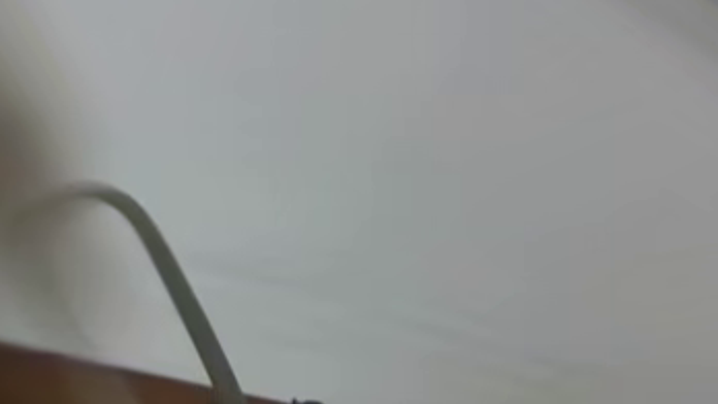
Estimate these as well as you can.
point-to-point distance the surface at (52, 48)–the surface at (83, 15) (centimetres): 2.0
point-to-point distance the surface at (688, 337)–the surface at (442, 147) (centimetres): 26.6
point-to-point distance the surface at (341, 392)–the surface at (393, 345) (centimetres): 8.0
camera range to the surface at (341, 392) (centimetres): 48.6
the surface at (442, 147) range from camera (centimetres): 28.8
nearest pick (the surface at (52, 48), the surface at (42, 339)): surface at (52, 48)
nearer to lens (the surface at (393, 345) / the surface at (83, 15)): surface at (83, 15)
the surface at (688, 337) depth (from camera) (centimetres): 45.8
